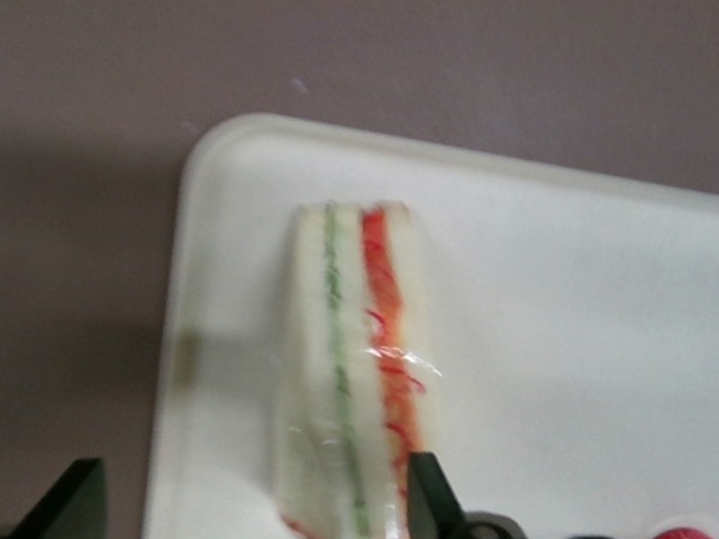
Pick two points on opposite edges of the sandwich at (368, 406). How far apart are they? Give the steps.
Actual size ≈ 8.0 cm
Endpoints: (273, 398), (435, 412)
Size in pixels = sqrt((435 - 273)^2 + (412 - 398)^2) = 163 px
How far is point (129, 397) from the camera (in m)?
0.27
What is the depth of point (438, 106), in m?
0.26
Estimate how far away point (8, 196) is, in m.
0.24
